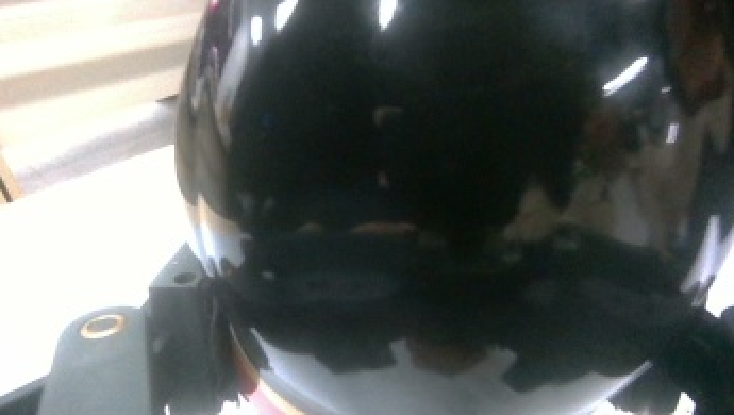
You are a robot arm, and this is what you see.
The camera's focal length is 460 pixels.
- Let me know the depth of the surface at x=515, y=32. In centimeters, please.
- About 4.7 centimeters.
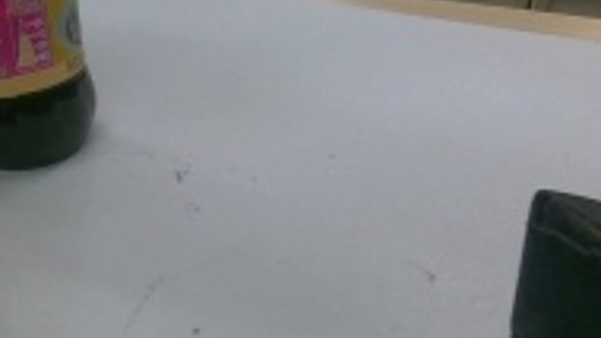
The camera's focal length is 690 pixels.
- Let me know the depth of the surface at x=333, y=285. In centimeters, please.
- About 22.1 centimeters.
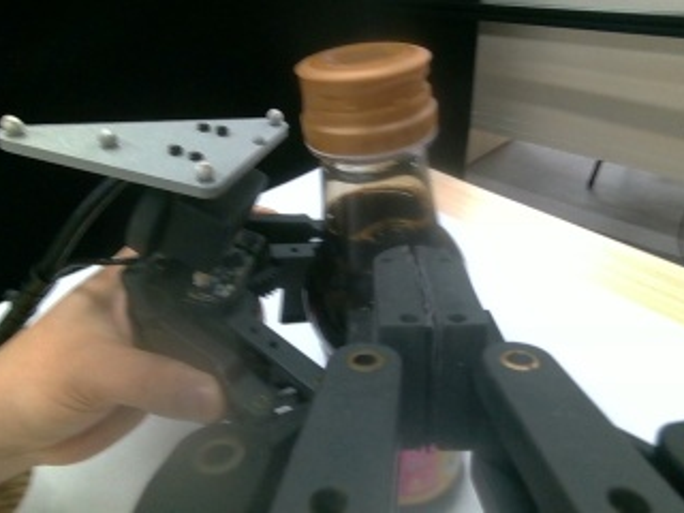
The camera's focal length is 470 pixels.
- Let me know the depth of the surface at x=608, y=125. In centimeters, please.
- About 131.8 centimeters.
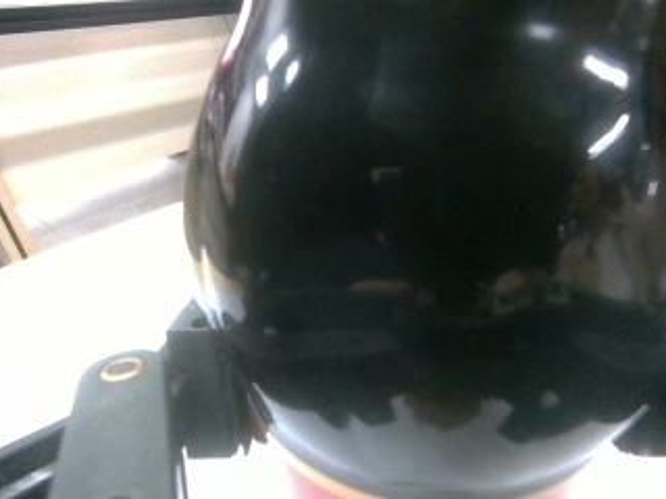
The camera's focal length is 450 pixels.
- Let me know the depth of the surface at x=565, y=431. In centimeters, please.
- About 6.2 centimeters.
